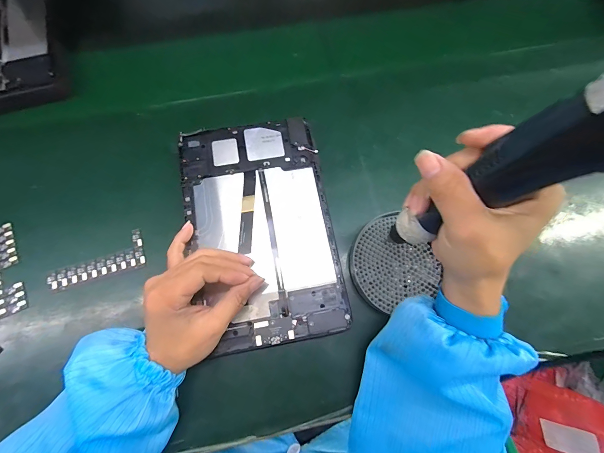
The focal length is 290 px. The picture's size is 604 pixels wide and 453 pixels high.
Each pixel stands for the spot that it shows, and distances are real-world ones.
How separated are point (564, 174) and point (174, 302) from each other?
10.08 inches

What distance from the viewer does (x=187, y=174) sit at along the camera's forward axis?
314mm

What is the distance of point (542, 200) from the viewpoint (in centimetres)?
17.4

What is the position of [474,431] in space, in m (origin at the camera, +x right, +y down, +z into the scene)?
(0.137, 0.163, 0.227)

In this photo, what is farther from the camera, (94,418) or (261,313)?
(261,313)

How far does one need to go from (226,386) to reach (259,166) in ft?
0.765

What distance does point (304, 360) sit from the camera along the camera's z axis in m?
0.296

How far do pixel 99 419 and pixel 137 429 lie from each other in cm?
2.8

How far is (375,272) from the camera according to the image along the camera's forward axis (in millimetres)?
313

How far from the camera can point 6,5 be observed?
389 mm

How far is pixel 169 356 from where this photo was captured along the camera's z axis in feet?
0.763

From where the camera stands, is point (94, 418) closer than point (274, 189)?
Yes

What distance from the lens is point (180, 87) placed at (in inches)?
14.48

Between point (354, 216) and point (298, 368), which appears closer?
point (298, 368)

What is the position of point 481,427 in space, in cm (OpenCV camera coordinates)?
(14.1, 15.8, 22.5)

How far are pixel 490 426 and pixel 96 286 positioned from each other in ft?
1.264

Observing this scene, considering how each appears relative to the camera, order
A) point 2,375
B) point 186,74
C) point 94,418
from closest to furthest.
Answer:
point 94,418 < point 2,375 < point 186,74

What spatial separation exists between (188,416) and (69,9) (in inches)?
23.35

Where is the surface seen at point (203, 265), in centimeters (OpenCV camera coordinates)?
(-8.1, 3.2, 23.6)

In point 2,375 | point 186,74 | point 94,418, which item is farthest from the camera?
point 186,74

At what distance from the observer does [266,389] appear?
0.955ft

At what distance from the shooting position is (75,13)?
44.8 cm

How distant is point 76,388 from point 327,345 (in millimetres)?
213
